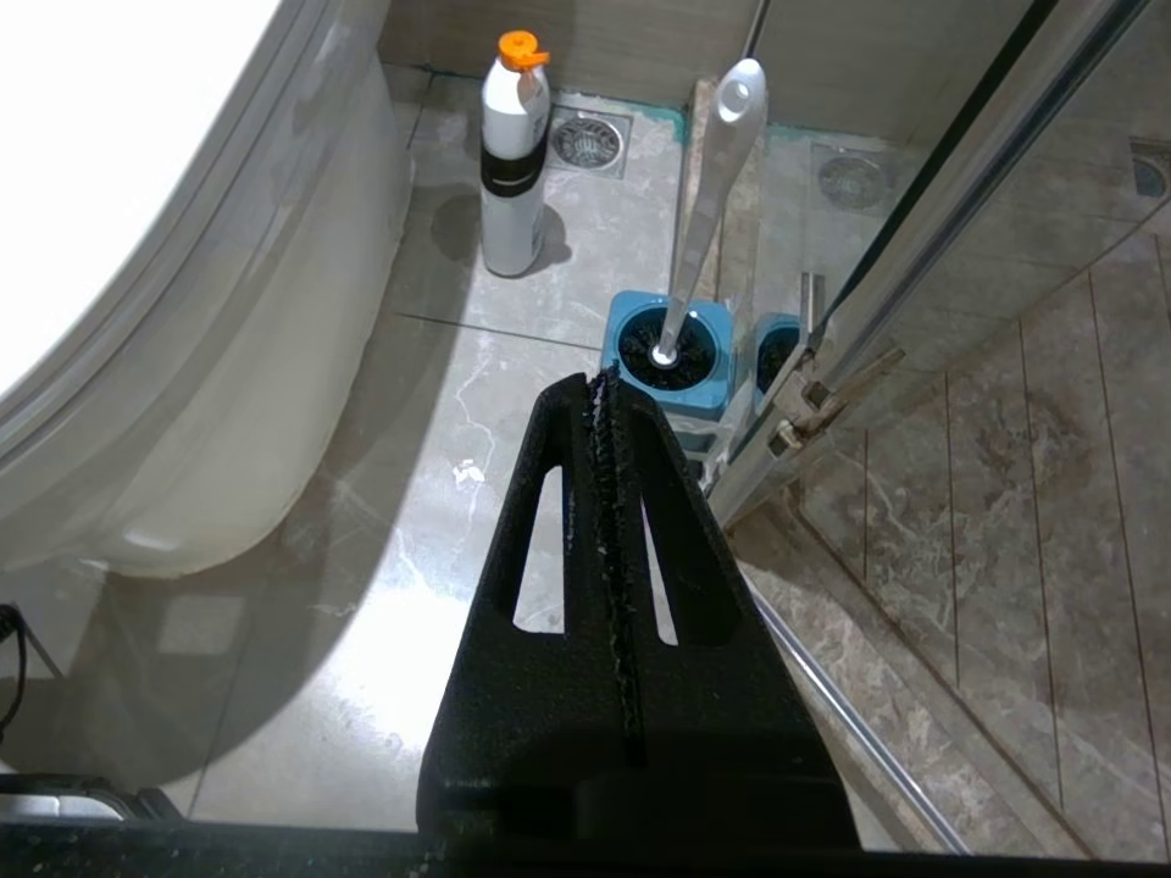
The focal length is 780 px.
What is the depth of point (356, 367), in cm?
80.3
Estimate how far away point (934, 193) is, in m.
0.307
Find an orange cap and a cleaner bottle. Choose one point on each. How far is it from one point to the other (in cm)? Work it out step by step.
Orange cap: pixel (520, 44), depth ≈ 61.9 cm
Cleaner bottle: pixel (515, 95), depth ≈ 64.8 cm
Difference across the image ≈ 2.9 cm
Depth difference = 64.8 - 61.9 = 2.9 cm
Total distance = √(difference across the image² + depth difference²) = √(2.9² + 2.9²) = 4.1 cm
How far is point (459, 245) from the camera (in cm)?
86.5
